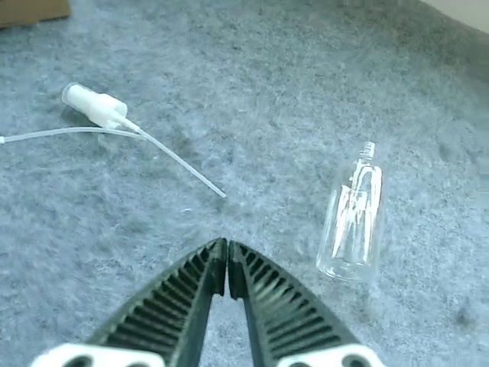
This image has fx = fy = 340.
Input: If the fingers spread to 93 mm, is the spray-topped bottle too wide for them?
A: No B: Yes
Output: A
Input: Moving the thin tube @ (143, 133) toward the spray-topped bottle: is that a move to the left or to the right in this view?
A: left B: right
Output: B
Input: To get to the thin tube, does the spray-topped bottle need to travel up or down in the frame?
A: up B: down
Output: A
